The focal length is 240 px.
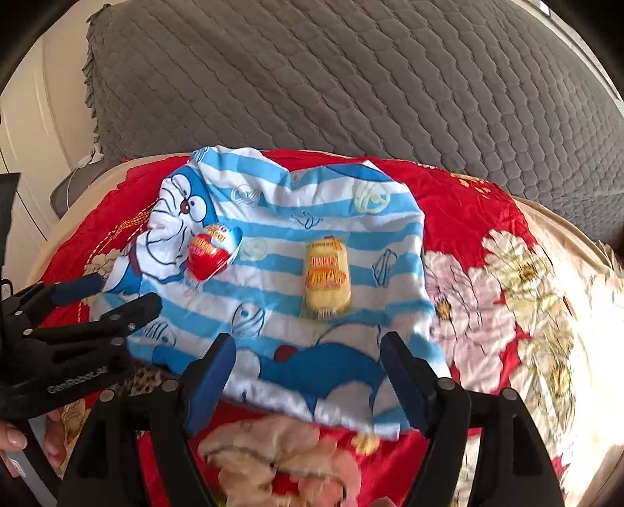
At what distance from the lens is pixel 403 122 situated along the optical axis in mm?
384

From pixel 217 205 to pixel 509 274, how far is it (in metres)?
0.376

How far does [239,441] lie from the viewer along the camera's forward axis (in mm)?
106

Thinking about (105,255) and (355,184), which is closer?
(355,184)

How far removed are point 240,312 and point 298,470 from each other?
148mm

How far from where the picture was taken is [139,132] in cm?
43.1

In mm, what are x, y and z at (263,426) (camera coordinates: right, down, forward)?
(-27, 89, 115)

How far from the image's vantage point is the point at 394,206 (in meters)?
0.224

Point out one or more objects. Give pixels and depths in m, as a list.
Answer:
- bedspread [488, 273]: 0.223 m
- cushion [351, 78]: 0.340 m
- red egg-shaped toy packet [210, 256]: 0.215 m
- yellow snack packet [327, 275]: 0.207 m

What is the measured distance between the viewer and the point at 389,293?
7.83 inches

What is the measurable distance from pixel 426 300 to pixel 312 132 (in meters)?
0.414

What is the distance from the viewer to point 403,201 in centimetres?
22.0

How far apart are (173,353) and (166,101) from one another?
0.570 meters

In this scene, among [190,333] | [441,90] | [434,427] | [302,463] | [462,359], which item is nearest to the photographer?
[434,427]

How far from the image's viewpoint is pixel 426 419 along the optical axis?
6.2cm

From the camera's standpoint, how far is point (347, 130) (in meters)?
0.416

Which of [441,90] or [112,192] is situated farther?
[112,192]

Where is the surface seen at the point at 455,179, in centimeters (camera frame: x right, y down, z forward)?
(25.2, -16.1, 33.7)
